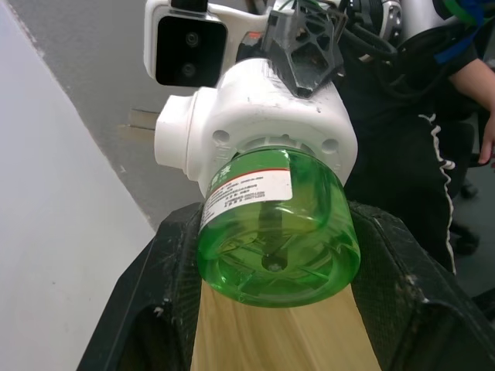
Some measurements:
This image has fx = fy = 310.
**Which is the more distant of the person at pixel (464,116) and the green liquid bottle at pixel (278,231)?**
person

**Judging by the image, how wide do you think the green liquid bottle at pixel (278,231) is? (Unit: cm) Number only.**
3.8

